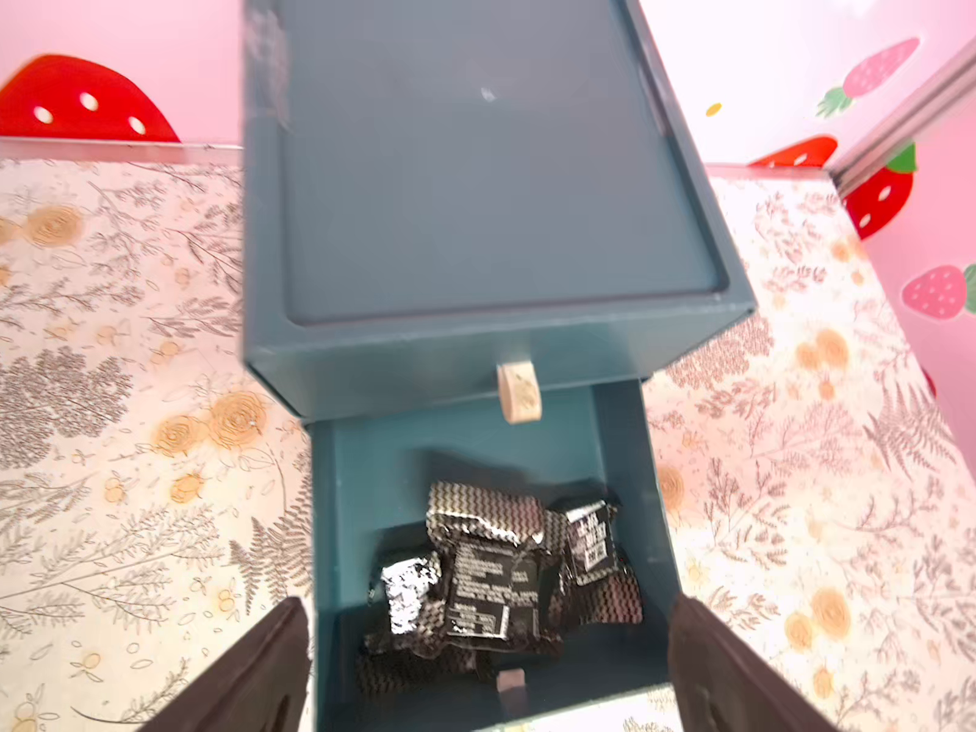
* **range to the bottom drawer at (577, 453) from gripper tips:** 199 mm.
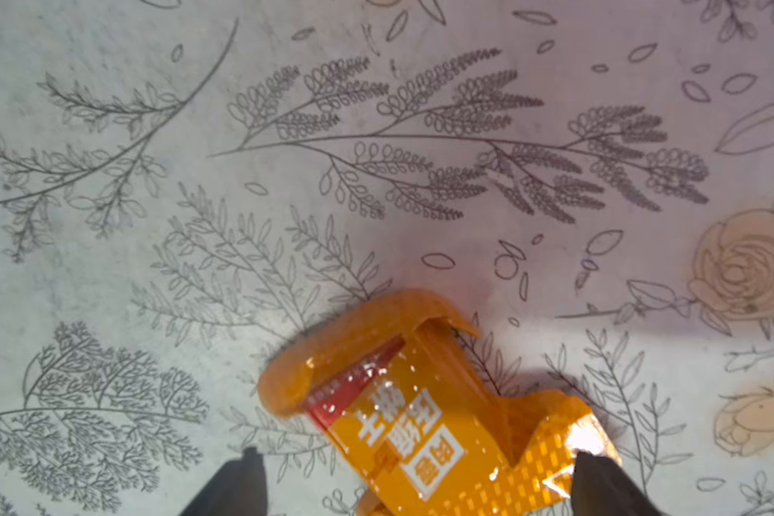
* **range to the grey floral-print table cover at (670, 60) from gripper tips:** 99 mm.
